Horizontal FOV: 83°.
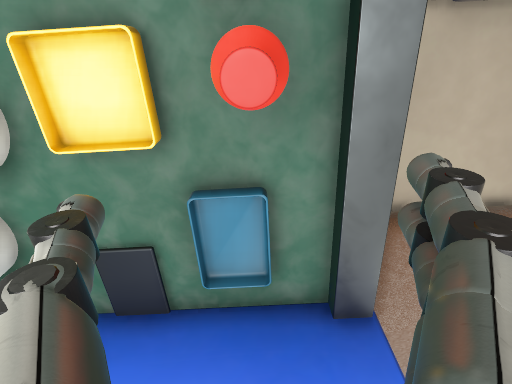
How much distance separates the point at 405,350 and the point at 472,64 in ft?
4.342

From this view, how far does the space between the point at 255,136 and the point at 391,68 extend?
0.157 metres

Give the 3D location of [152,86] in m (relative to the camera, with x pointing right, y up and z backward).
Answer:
(-0.114, 0.117, -0.319)

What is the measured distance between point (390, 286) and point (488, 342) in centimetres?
139.6

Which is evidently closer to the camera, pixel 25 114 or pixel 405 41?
pixel 405 41

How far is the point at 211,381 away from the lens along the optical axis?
36.5 centimetres

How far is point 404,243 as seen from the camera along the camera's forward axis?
1.159 m

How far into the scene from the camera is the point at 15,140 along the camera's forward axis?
13.59 inches

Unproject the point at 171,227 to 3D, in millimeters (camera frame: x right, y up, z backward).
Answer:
(-118, -49, -402)

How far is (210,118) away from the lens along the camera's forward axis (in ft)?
1.099

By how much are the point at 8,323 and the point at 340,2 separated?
33.9 cm

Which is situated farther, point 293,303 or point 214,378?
point 293,303

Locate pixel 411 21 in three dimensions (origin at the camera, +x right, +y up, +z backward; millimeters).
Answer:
(141, 155, -262)

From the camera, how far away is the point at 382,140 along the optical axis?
12.29 inches

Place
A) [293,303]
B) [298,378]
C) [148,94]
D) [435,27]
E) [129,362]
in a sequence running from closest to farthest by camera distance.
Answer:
[148,94]
[298,378]
[129,362]
[293,303]
[435,27]

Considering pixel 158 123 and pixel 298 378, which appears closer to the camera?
pixel 158 123

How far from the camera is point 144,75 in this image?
11.61 inches

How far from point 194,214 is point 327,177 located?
0.589ft

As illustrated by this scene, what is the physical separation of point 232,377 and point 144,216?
0.238 m

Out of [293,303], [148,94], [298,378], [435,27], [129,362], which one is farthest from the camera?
[435,27]

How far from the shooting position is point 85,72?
0.307m

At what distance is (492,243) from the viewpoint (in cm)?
6.3

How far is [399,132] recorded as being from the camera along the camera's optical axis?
12.14 inches
